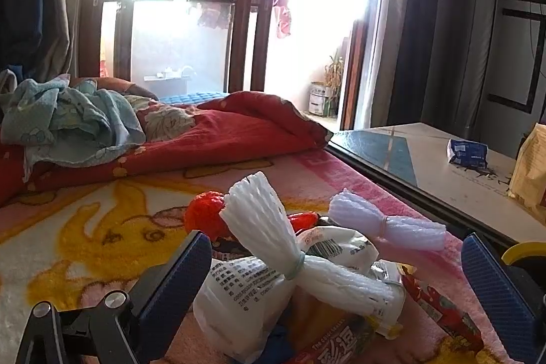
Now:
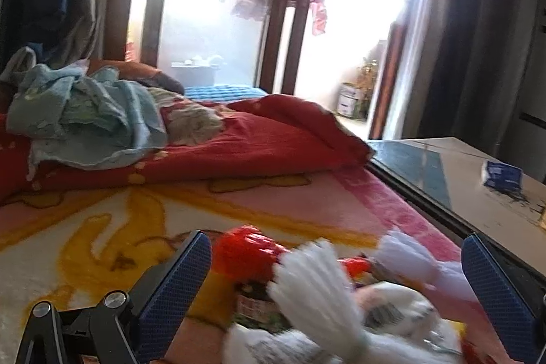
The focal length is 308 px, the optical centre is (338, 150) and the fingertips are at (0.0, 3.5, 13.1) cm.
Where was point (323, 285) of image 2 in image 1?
[259, 206]
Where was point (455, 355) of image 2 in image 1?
[398, 286]
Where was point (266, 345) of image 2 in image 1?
[222, 266]
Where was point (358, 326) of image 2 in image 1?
[294, 244]
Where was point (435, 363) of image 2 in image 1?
[370, 283]
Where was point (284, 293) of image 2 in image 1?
[230, 212]
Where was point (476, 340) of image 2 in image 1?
[423, 277]
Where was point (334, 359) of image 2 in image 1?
[278, 276]
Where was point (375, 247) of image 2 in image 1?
[328, 208]
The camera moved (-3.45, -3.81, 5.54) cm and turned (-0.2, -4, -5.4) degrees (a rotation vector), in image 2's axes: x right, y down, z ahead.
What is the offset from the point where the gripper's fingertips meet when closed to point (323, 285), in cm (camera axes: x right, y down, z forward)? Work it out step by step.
Same point in image 1: (259, 206)
Lens distortion: too large to triangulate
Depth by eye ≈ 15.0 cm
Right of the camera ≈ -0.8 cm
Down from the camera ≈ 7.1 cm
Offset = (right, down, depth) − fingertips = (-0.8, 7.1, 15.0) − (0.0, 3.5, 13.1) = (-0.8, 3.6, 1.9) cm
Is that point where the fingertips would close? no
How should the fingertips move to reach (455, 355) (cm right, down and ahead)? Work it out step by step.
Same point in image 1: (398, 286)
Lens distortion: too large to triangulate
Depth by eye ≈ 19.0 cm
Right of the camera ≈ 9.3 cm
Down from the camera ≈ 16.2 cm
Offset = (right, down, depth) − fingertips = (9.3, 16.2, 19.0) − (0.0, 3.5, 13.1) = (9.3, 12.7, 5.9) cm
Is that point where the fingertips would close? no
